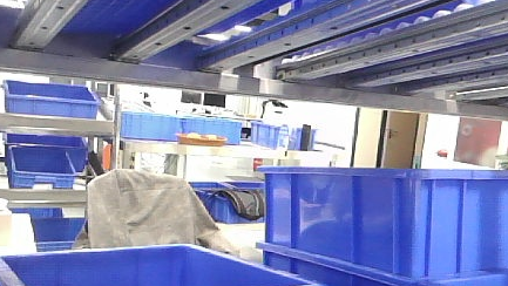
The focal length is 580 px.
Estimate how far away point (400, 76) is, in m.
1.049
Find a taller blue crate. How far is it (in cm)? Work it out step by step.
Position in the image: (407, 223)
Edges: (407, 277), (409, 170)
Apparent size = sqrt((409 - 407)^2 + (277 - 170)^2) = 107 px
Real size: about 14.8 cm
Distance from the camera = focal length * real size / apparent size = 580 * 14.8 / 107 = 80.2 cm
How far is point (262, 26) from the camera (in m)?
0.803
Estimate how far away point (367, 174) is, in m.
0.876
